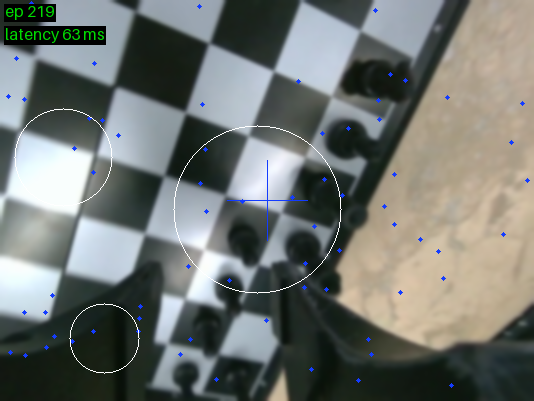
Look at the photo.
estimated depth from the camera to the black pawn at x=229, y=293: 20 cm.
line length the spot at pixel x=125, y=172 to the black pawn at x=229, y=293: 8 cm.
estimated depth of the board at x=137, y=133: 16 cm.
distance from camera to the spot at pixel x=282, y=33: 17 cm.
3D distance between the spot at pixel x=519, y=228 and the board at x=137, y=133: 26 cm.
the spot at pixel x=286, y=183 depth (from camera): 19 cm.
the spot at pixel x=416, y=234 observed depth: 24 cm.
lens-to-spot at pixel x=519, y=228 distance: 26 cm.
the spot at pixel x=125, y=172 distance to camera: 17 cm.
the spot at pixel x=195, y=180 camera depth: 18 cm.
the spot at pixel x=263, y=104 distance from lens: 17 cm.
